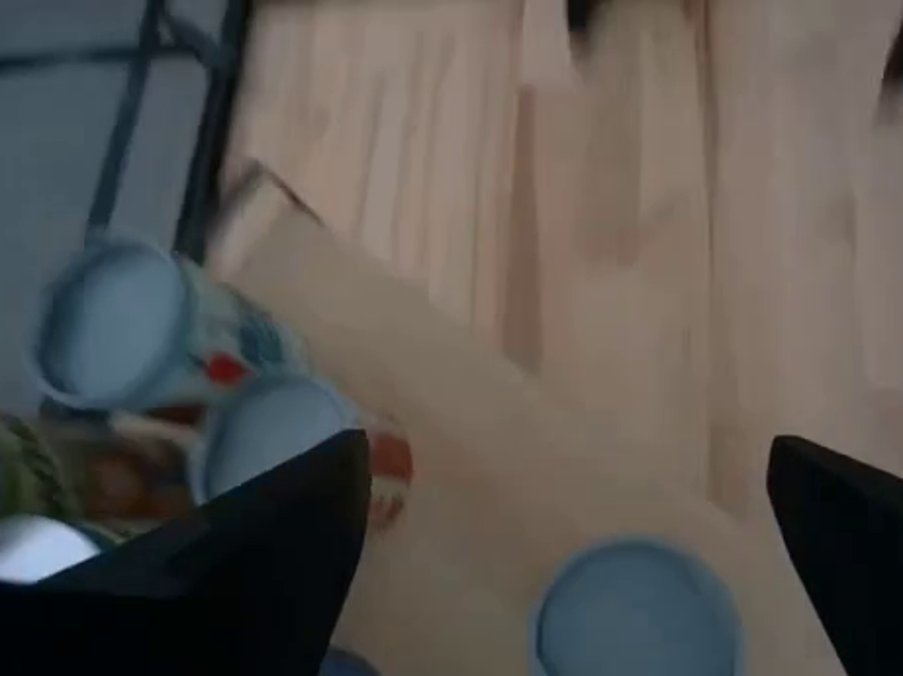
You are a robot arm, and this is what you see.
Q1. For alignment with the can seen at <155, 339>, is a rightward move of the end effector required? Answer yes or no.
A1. no

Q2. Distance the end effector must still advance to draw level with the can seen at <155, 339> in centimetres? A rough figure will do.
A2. about 11 centimeters

